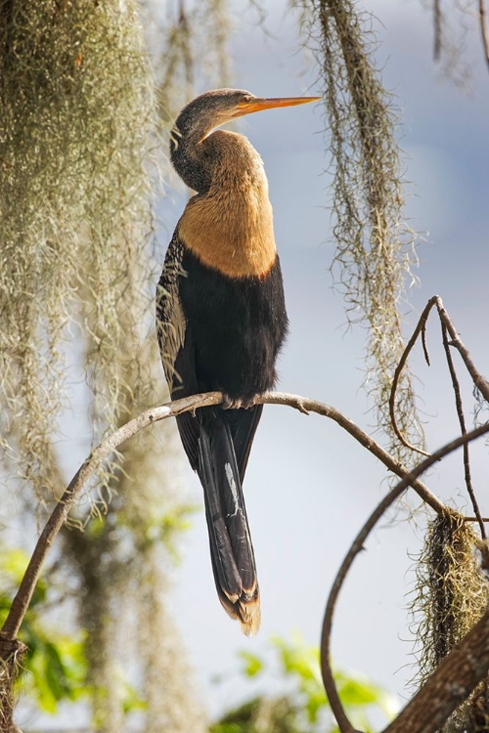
<question>Which has the larger depth value, the bird at x=223, y=320 or pixel x=114, y=301? Answer in a sentence.</question>
<answer>The bird at x=223, y=320 is farther.</answer>
<question>From the camera, how far is pixel x=52, y=34? Tell me briefly.</question>
<answer>Estimated at 1.24 m.</answer>
<question>What's the depth to pixel x=378, y=119? Answer in a sentence.</question>
<answer>That's 1.34 m.</answer>
<question>Pixel x=237, y=585 — depth? Tell me briefly.</question>
<answer>Close to 1.40 m.</answer>
<question>how far apart pixel x=237, y=585 and the bird at x=223, y=320
Tell me briefly.</question>
<answer>~0.30 m</answer>
